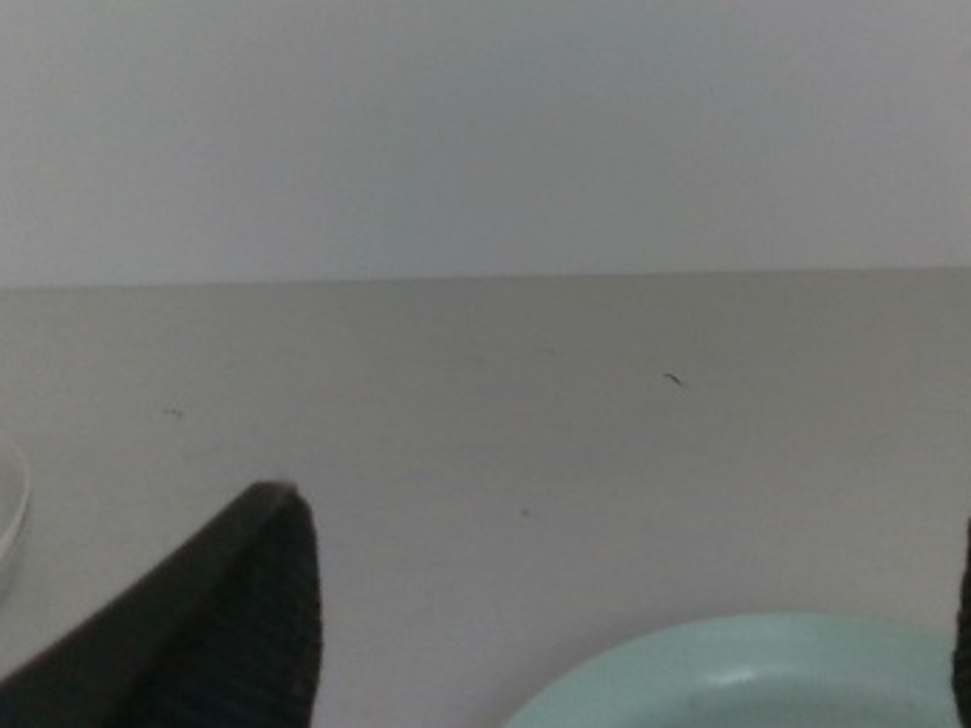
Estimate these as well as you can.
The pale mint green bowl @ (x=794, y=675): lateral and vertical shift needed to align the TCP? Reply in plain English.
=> Go 54 mm to the right and 176 mm down.
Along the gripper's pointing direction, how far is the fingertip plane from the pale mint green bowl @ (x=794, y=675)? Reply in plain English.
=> Roughly 198 mm.
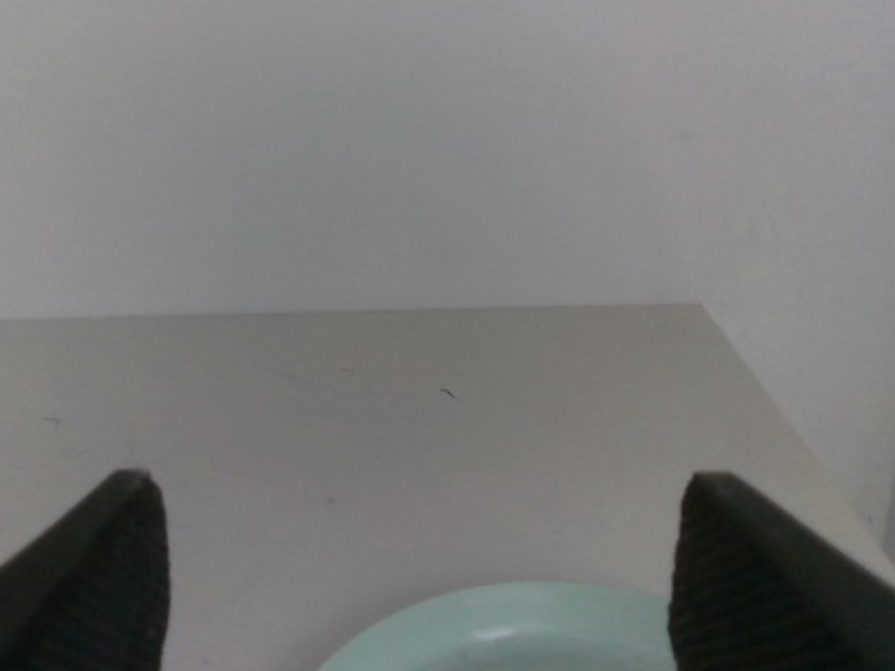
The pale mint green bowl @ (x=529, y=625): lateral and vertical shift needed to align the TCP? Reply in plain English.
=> Go 49 mm to the right and 177 mm down.
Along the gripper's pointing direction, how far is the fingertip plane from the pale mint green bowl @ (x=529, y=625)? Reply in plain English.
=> Roughly 199 mm.
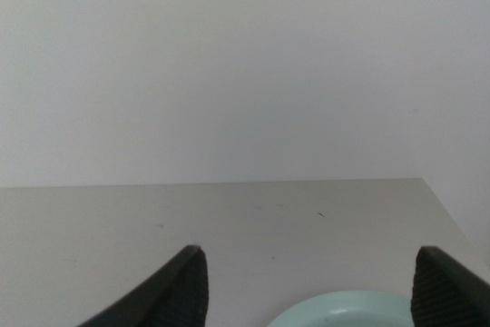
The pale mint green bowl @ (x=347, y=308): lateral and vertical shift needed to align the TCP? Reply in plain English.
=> Go 44 mm to the right and 177 mm down.
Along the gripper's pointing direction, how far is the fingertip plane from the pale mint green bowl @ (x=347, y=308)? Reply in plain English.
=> Roughly 199 mm.
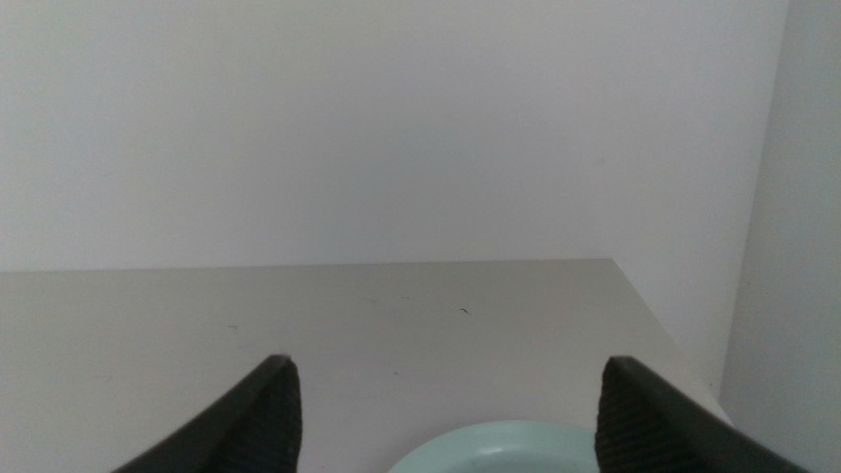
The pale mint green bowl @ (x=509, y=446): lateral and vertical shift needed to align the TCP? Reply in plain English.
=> Go 47 mm to the right and 177 mm down.
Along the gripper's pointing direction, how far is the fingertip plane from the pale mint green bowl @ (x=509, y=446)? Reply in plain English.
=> Roughly 199 mm.
